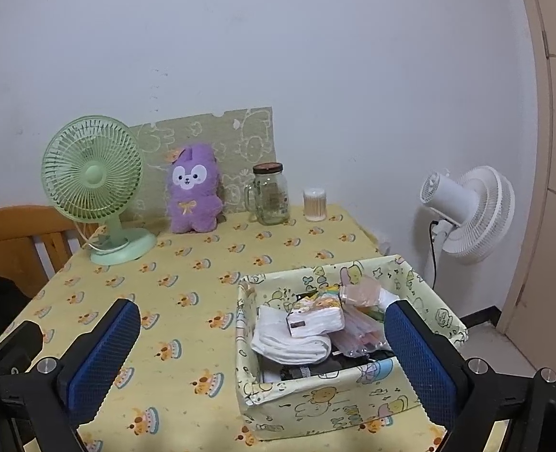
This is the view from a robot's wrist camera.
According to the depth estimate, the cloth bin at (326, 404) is 203mm from the camera.
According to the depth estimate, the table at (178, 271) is 546mm from the camera.
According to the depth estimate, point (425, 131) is 794mm from the camera.
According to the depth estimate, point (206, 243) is 652mm from the camera.
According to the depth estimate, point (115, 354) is 82mm from the camera.
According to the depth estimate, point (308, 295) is 336mm from the camera.
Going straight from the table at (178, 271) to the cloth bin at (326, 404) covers 418mm.
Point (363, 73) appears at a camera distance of 718mm.
